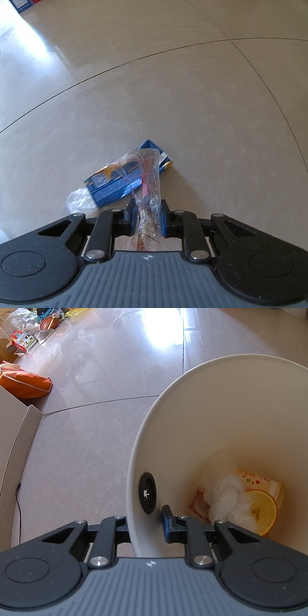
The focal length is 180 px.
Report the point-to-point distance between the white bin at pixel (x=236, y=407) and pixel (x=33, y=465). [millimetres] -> 643 mm
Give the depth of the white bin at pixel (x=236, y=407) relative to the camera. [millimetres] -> 180 mm, roughly.
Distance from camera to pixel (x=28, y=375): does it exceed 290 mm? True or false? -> true
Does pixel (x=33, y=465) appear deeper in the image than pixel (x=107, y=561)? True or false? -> true
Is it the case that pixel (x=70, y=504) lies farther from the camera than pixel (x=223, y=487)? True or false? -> true
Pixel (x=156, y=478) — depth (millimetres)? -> Somewhere near 150 mm.
